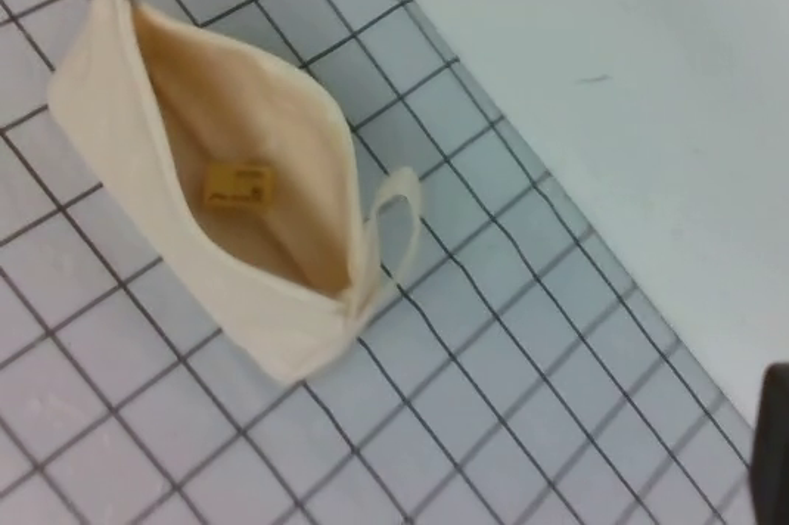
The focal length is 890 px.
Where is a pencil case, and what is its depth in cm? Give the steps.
Position in the image: (282, 306)
Edges: (81, 31), (377, 306)
Span in pixels = √((377 − 81)² + (306 − 31)²) = 404 px
True span ≈ 17.5 cm
Distance = focal length × true span ÷ span in pixels = 890 × 17.5 ÷ 404 = 38.6 cm
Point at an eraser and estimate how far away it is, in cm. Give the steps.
Position in the image: (239, 188)
Edges: (204, 184), (274, 188)
Span in pixels = √((274 − 204)² + (188 − 184)²) = 70 px
True span ≈ 3.6 cm
Distance = focal length × true span ÷ span in pixels = 890 × 3.6 ÷ 70 = 45.8 cm
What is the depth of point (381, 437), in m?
0.492
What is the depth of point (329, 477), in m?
0.474
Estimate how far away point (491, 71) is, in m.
0.569
